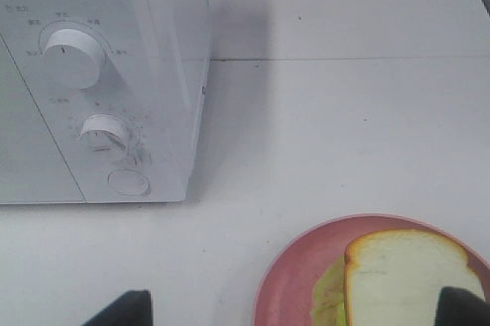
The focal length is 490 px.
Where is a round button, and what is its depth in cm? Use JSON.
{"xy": [125, 180], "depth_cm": 44.3}
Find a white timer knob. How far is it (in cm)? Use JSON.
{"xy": [73, 56], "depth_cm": 32.4}
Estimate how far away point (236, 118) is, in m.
0.568
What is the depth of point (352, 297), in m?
0.367
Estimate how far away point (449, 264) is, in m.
0.386
